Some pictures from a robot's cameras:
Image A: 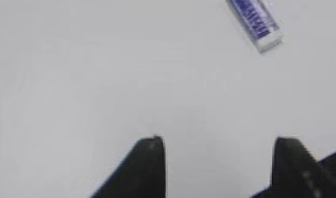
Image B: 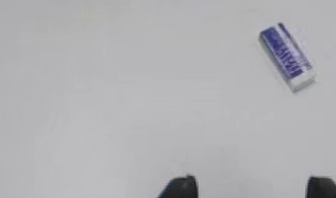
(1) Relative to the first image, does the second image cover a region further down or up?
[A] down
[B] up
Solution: [B]
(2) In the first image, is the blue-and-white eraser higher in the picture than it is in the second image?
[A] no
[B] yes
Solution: [B]
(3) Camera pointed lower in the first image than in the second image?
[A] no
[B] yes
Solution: [B]
